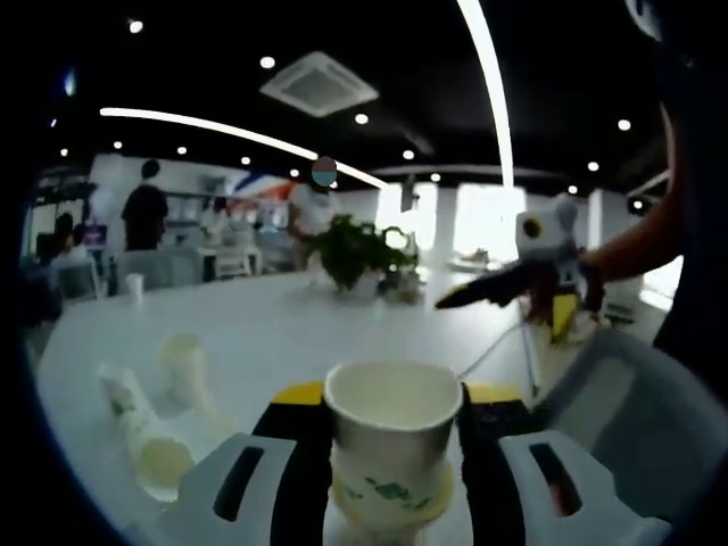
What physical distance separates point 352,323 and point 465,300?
0.386m

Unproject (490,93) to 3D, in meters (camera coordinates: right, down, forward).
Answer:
(0.965, -1.758, 1.641)

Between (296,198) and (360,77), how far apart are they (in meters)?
1.312

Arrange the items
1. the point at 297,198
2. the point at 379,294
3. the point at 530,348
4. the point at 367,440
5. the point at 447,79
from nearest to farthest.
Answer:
the point at 367,440 → the point at 530,348 → the point at 379,294 → the point at 297,198 → the point at 447,79

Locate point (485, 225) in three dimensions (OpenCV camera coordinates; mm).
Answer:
(2059, -1150, 4823)

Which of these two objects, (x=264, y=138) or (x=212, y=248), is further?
(x=264, y=138)

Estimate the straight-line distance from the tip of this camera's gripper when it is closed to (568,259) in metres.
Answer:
0.235

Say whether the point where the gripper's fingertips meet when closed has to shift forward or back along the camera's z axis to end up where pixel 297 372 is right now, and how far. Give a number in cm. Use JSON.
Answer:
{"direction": "forward", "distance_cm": 22.7}

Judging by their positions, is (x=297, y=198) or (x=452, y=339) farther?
(x=297, y=198)

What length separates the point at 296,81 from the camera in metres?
1.546

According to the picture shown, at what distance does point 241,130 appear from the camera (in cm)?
250.9

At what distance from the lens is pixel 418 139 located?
3.624 m

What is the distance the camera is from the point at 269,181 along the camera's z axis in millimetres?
4729

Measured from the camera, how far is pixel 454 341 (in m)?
0.535

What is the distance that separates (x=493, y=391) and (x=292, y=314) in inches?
24.41

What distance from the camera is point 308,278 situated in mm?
1195

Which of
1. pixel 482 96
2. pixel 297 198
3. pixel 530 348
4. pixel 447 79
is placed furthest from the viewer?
pixel 482 96

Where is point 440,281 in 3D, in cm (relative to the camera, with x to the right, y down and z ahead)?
(30.9, 1.2, 142.6)

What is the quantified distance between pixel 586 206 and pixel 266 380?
225.87 inches

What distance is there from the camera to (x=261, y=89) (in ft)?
5.141

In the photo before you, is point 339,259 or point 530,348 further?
point 339,259

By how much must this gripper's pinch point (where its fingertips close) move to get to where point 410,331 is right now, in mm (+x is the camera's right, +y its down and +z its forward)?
(55, 77, 460)

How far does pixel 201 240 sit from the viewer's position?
3627 millimetres

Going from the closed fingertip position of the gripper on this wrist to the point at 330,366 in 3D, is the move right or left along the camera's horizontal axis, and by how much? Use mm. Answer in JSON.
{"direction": "left", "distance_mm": 97}

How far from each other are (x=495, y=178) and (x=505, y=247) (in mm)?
1564

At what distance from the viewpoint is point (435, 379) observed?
0.103m

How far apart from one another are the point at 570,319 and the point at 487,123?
3.640 metres
